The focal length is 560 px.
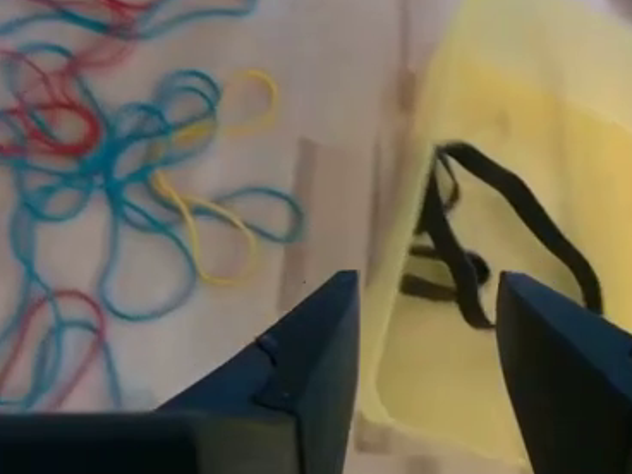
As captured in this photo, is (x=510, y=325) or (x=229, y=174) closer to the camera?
(x=510, y=325)

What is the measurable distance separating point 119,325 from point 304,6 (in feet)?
0.682

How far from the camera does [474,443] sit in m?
0.276

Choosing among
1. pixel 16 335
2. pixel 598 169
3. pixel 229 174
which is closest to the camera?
pixel 16 335

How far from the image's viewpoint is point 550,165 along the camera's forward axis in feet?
1.121

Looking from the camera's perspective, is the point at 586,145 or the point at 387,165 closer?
the point at 387,165

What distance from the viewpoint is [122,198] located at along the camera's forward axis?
10.75 inches

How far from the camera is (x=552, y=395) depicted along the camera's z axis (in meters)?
0.079

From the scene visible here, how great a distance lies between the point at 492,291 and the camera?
29.9 centimetres

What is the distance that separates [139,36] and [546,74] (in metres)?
0.252

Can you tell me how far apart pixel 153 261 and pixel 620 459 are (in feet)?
0.767

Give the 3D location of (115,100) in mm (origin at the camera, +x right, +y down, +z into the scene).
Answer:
(-98, -68, 288)

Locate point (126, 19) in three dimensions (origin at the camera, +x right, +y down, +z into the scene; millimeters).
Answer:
(-99, -115, 302)

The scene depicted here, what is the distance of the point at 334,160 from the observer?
306 mm

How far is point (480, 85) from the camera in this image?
0.348 m

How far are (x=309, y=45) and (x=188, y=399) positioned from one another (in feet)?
0.960

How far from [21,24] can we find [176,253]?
13.9 centimetres

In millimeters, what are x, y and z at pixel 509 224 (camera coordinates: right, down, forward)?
(114, -8, 321)

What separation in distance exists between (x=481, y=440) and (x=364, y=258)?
108 mm

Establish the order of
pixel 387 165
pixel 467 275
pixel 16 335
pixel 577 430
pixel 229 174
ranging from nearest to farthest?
1. pixel 577 430
2. pixel 16 335
3. pixel 467 275
4. pixel 229 174
5. pixel 387 165

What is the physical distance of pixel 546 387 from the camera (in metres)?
0.081

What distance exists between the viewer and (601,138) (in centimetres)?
36.0

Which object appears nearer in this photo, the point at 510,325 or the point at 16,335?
the point at 510,325
